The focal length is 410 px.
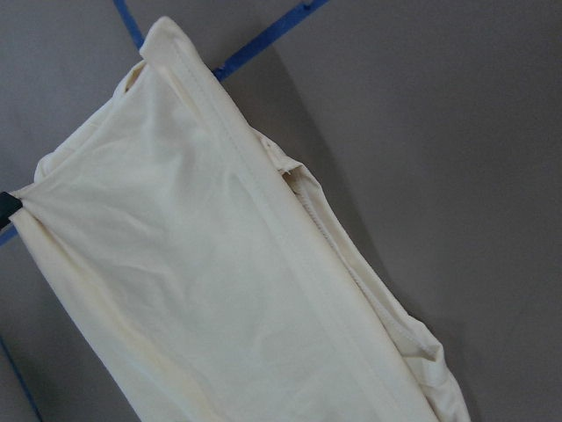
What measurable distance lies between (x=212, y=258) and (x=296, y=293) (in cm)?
7.6

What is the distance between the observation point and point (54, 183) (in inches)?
14.75

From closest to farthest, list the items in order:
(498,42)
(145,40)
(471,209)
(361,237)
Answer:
(498,42)
(471,209)
(361,237)
(145,40)

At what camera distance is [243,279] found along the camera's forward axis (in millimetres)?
326

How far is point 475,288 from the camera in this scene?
0.819 feet

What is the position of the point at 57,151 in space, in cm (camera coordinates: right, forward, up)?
(-20.8, 37.5, 5.4)

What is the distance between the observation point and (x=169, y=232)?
0.346m

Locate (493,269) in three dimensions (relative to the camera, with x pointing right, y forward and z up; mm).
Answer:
(127, 243, -36)

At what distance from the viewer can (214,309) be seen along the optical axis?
347 mm

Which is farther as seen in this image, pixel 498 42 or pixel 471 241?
pixel 471 241

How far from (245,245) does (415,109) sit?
0.158 metres

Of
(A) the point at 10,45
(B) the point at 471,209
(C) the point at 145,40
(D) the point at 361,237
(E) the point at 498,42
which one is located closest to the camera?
(E) the point at 498,42

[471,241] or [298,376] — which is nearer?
[471,241]

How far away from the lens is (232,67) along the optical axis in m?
0.285

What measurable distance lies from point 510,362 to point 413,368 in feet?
0.205

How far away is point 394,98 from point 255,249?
5.84 inches

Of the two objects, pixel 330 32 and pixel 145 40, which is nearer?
pixel 330 32

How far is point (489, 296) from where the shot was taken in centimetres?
24.7

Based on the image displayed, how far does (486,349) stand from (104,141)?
32.6 centimetres

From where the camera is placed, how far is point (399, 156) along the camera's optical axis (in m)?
0.251

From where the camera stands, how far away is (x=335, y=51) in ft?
0.831

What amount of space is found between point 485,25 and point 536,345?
0.187 meters

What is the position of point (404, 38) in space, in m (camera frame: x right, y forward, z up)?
(0.071, 0.236, 0.100)
